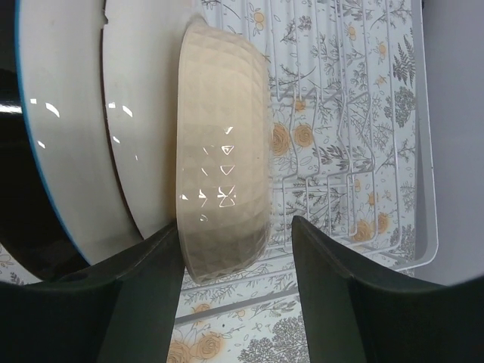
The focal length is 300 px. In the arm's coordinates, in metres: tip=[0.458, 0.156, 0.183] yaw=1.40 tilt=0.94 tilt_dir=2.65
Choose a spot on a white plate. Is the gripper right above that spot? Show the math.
White plate: pixel (59, 30)
Spot straight below the gripper: (239, 223)
Gap right in the picture ≈ -0.075 m
Gap up in the picture ≈ 0.071 m
Picture right, in the arm's axes = (cos(yaw), sin(yaw)) = (cos(1.40), sin(1.40)) = (0.170, 0.985)
Picture up, in the arm's axes = (-sin(yaw), cos(yaw)) = (-0.985, 0.170)
Move = gap right · picture right + gap up · picture up = -0.075 · (0.170, 0.985) + 0.071 · (-0.985, 0.170) = (-0.083, -0.062) m
Target = tip + move = (0.458, 0.156) + (-0.083, -0.062) = (0.375, 0.094) m
Length of the move = √((-0.083)² + (-0.062)²) = 0.104 m
Lined up (within 0.02 m)? 0.104 ≥ 0.02, so no
